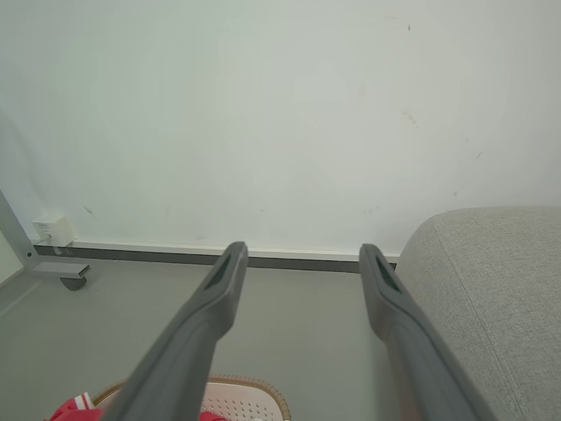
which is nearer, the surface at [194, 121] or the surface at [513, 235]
The surface at [513, 235].
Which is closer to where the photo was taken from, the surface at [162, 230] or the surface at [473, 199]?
The surface at [473, 199].
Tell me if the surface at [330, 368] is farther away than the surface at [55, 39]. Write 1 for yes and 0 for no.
0
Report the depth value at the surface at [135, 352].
64.0 centimetres.
